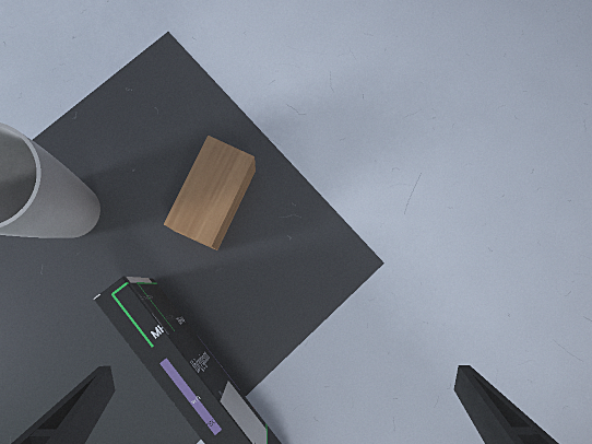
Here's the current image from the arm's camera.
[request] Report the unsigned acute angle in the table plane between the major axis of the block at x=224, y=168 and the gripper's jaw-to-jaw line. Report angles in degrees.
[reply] Roughly 66°
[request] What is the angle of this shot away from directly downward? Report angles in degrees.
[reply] Roughly 11°
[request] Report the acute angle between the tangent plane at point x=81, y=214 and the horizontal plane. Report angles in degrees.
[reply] Roughly 84°
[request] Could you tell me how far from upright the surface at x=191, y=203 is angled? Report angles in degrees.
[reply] Roughly 90°
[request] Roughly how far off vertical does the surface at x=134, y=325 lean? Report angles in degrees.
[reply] Roughly 90°
